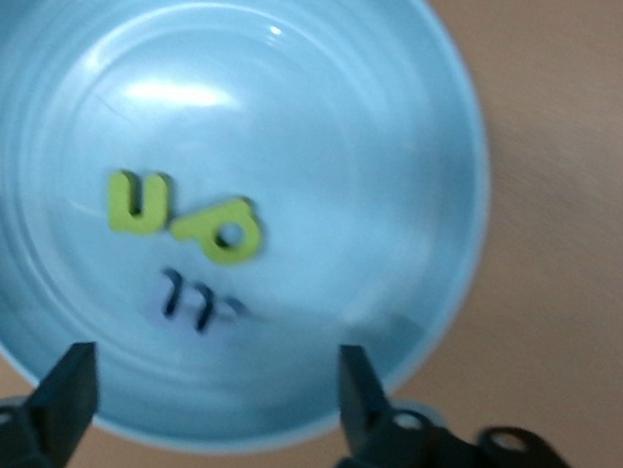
### Advance the TCP 5 centimeters along its approach direction: would it remain short of the blue plate at [372, 58]? Return JSON.
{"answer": false}

### does the tool need to go right to center on the blue plate at [372, 58]
Return JSON.
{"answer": true}

### In the image, to point at the blue plate at [372, 58], up or down for the end effector? Return JSON.
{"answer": "up"}

